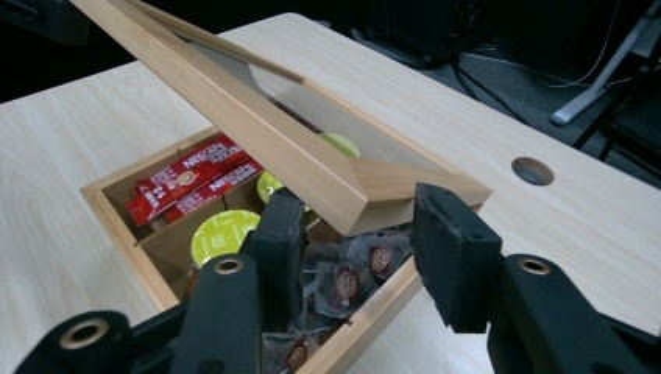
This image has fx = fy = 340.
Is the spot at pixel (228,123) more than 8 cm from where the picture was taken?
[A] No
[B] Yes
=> B
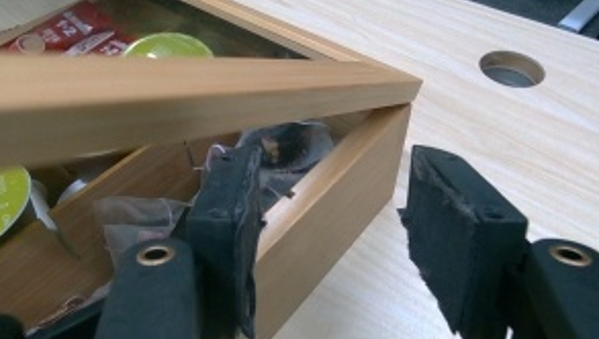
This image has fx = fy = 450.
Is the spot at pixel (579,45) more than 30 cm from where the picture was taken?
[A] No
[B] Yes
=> B
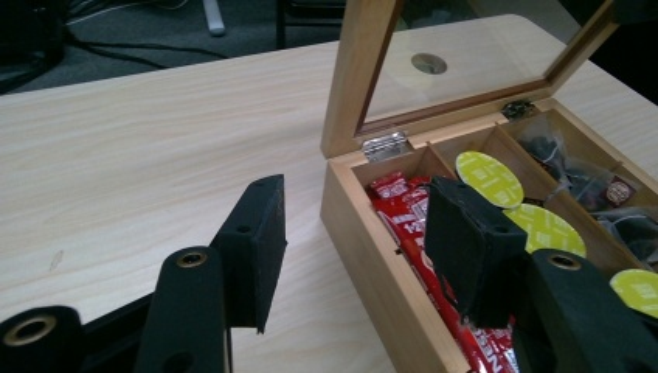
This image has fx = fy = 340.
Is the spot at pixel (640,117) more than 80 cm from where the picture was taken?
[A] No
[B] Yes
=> A
